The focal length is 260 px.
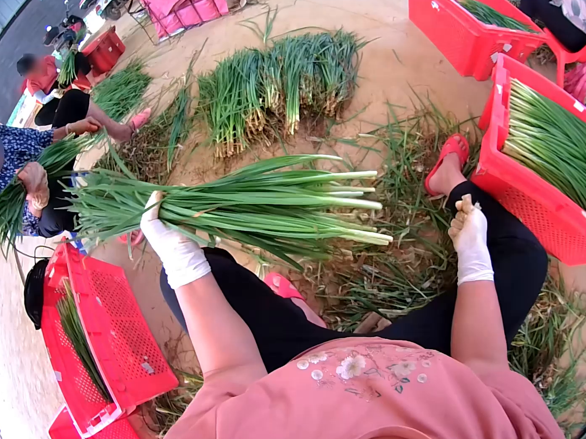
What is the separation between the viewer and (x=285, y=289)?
67.7 cm

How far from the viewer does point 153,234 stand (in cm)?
32.1

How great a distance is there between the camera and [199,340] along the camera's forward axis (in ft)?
1.051

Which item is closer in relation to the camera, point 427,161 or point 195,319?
point 195,319

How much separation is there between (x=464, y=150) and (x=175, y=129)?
1.109 m

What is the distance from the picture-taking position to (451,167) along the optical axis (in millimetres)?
614

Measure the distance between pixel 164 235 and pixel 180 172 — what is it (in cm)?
69.4

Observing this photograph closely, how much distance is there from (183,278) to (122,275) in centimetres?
73.7

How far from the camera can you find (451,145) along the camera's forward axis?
652mm

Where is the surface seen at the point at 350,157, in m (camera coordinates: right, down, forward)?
(0.179, -0.195, 0.786)

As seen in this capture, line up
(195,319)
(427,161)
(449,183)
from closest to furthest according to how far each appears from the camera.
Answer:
(195,319) < (449,183) < (427,161)

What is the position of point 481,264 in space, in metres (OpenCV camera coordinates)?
(0.304, 0.073, 0.333)

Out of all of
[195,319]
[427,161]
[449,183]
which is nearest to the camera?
[195,319]

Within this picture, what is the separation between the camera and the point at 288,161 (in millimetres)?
403

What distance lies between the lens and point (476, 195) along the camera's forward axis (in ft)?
1.789

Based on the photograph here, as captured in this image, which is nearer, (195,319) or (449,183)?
(195,319)

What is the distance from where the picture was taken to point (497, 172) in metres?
0.427

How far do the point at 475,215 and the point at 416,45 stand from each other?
96.8cm

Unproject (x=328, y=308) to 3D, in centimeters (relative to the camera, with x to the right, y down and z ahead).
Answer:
(9.7, 24.5, 67.5)

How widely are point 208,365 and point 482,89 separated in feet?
4.234

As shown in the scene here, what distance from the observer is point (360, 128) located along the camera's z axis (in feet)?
2.665

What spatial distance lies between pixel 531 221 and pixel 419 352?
0.575 m
